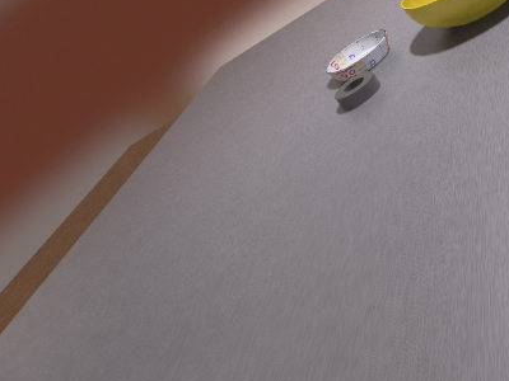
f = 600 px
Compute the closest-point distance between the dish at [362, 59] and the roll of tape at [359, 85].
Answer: about 46 mm
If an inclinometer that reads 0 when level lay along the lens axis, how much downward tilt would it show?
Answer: about 19°
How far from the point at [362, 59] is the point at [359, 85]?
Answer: about 95 mm
